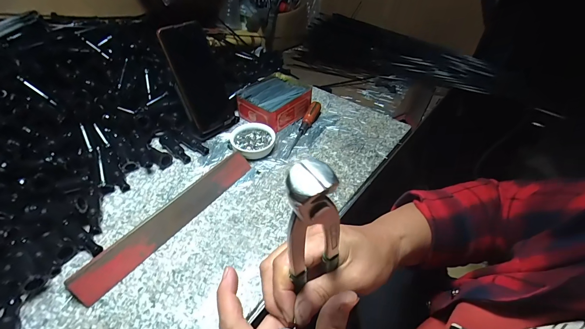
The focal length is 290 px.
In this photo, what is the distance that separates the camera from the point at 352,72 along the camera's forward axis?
2.535 ft

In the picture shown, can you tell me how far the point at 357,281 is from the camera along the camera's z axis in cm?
22.3

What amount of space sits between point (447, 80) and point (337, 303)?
2.234 ft

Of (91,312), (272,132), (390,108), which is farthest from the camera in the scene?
(390,108)

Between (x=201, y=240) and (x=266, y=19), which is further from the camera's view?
(x=266, y=19)

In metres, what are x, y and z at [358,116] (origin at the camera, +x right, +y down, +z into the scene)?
(0.133, -0.097, 0.584)

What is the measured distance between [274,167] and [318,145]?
0.095 metres

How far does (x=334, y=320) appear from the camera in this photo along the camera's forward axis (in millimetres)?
193

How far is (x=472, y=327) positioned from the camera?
9.04 inches

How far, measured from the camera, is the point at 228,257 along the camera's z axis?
35.5 cm

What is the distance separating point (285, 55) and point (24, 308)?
0.789m

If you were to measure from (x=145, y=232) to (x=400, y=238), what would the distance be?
0.970ft

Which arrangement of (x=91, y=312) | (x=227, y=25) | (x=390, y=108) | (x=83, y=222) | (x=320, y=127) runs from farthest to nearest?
(x=227, y=25)
(x=390, y=108)
(x=320, y=127)
(x=83, y=222)
(x=91, y=312)

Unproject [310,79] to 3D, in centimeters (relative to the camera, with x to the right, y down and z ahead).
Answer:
(4.8, -23.2, 79.2)

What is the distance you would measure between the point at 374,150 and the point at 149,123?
0.389 meters

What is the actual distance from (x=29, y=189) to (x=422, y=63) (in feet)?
2.696

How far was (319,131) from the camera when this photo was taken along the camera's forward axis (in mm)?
546

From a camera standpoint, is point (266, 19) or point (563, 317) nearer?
point (563, 317)

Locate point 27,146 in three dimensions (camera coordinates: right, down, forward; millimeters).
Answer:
(-357, -24, 390)

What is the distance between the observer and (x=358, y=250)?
0.230m

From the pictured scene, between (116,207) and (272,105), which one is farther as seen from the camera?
(272,105)

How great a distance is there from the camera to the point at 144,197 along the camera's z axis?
42.3 centimetres

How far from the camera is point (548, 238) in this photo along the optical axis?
239 millimetres
